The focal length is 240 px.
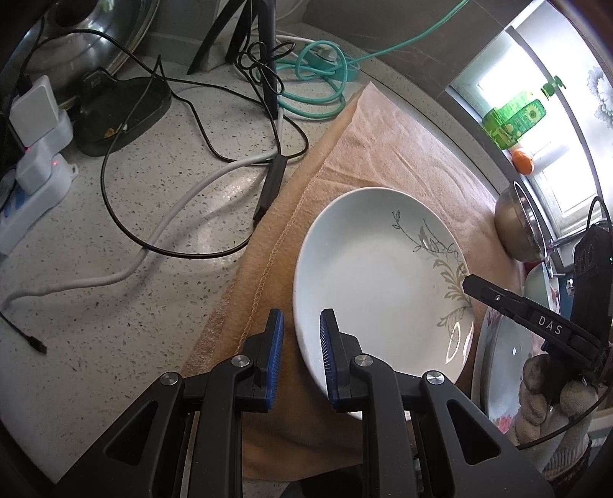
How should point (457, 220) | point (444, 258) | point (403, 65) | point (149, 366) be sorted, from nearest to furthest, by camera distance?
point (149, 366) → point (444, 258) → point (457, 220) → point (403, 65)

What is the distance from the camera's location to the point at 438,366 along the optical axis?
16.2 cm

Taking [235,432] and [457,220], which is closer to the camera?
[235,432]

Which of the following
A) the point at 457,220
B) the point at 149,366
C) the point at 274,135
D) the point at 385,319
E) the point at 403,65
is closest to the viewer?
the point at 149,366

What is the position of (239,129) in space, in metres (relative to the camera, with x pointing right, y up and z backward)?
(-0.069, 0.137, -0.225)

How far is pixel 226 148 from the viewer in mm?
211

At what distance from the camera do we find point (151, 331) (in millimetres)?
141

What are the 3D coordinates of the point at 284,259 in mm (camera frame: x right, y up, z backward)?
(-12, -3, -157)

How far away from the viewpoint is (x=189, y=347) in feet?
0.48

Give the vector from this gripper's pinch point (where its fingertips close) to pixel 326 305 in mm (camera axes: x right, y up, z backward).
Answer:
(16, 1, -24)

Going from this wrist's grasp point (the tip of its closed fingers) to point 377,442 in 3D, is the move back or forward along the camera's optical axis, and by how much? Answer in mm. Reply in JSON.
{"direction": "back", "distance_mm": 88}

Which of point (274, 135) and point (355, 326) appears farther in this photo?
point (274, 135)

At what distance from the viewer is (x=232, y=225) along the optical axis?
18.8 cm

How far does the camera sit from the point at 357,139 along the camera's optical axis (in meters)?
0.22

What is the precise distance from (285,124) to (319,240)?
179 millimetres

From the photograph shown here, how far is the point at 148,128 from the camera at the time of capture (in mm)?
187

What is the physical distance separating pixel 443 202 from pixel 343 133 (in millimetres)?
151

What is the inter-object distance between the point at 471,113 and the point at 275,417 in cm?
65.1

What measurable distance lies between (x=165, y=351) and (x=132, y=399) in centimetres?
5.2

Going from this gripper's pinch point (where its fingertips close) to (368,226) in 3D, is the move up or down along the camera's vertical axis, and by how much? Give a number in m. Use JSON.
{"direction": "up", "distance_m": 0.057}

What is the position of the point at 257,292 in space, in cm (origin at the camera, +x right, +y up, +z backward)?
(-2.7, -2.3, -14.2)

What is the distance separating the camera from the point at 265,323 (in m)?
0.14

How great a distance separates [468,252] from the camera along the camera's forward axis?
23.8cm

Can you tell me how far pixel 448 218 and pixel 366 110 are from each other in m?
0.17

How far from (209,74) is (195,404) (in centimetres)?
36.7

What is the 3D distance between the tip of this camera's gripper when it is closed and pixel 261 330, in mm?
27
